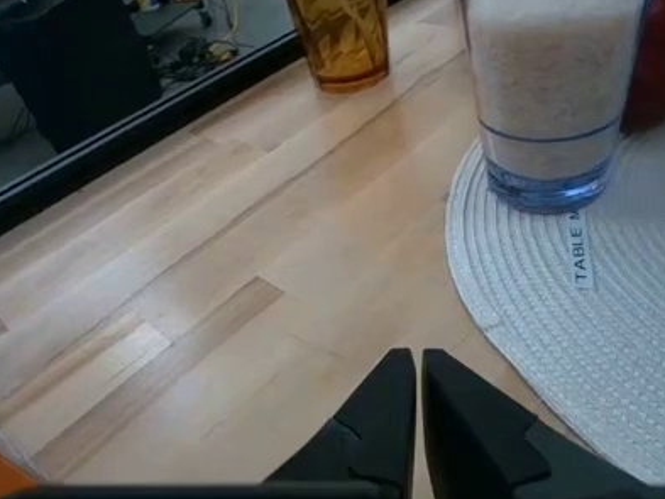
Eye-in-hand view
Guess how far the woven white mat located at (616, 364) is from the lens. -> approximately 19.5 centimetres
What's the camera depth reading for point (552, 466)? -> approximately 5.9 centimetres
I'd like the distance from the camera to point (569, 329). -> approximately 21.3 centimetres
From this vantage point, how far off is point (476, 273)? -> approximately 24.7 centimetres
